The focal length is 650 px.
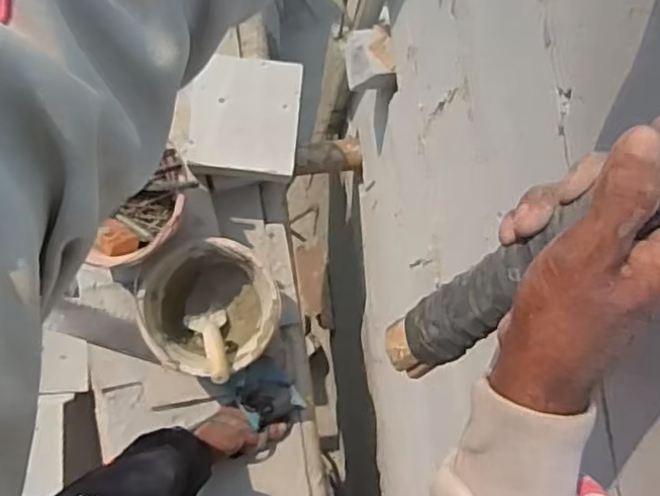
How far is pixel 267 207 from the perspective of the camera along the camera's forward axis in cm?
136.9

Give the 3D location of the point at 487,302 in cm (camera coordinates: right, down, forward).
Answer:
(8.2, 2.8, 33.7)

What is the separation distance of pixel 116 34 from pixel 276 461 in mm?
1241

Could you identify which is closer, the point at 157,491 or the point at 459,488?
the point at 459,488

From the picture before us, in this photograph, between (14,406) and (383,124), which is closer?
(14,406)

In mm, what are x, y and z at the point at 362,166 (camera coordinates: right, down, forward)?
(74, -185, 1469)

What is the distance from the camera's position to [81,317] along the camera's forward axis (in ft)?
4.21

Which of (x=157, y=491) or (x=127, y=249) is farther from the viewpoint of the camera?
(x=127, y=249)

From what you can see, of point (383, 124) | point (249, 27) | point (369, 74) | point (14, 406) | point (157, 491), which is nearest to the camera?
point (14, 406)

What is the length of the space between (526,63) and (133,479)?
2.092 feet

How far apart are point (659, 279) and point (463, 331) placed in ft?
0.35

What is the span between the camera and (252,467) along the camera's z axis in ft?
4.33

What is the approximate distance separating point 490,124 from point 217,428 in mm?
890

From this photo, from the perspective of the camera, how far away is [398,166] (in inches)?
43.87

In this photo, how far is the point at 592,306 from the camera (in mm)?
274

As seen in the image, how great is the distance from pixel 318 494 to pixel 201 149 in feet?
2.44

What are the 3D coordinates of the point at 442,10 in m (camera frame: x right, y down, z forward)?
(0.135, -0.284, 0.776)

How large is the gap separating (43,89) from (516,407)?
0.23m

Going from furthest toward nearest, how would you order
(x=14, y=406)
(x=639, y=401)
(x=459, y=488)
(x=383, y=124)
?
(x=383, y=124), (x=639, y=401), (x=459, y=488), (x=14, y=406)

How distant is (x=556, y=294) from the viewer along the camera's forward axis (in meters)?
0.28

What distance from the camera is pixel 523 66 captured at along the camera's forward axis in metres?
0.56

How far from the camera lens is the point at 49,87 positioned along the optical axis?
15.7 centimetres

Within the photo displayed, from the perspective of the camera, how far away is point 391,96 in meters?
1.11
